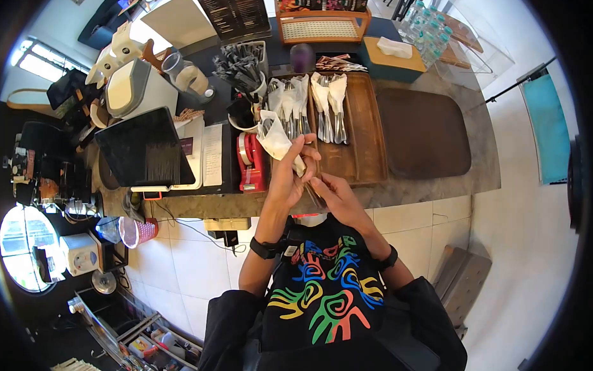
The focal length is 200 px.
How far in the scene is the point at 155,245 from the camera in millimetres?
1613

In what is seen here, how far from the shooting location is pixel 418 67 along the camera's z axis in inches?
18.69

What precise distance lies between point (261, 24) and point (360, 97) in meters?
0.475

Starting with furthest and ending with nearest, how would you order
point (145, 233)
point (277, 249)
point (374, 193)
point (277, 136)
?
1. point (145, 233)
2. point (374, 193)
3. point (277, 249)
4. point (277, 136)

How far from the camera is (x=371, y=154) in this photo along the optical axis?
56.1 cm

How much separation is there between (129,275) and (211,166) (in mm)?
2632

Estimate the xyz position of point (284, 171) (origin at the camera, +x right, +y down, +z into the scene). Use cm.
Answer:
(-2.0, -2.3, 32.4)

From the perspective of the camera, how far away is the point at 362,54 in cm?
53.8

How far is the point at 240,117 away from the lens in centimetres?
47.5

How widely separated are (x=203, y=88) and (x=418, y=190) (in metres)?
0.708

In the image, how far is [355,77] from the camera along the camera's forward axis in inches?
22.37

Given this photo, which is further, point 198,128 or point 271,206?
point 198,128

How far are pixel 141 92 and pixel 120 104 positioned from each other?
0.072m

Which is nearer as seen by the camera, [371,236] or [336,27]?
[371,236]

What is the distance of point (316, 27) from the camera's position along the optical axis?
0.577 m

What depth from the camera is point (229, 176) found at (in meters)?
0.481

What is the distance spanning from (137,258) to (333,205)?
2501mm

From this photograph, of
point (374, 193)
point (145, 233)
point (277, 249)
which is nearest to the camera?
point (277, 249)

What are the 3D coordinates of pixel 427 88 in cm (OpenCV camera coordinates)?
(51.4, -37.0, 56.2)

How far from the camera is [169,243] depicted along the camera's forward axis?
1597 mm

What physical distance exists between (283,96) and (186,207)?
483 mm

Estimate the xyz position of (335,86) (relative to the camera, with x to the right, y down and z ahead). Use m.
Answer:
(0.121, -0.295, 0.525)
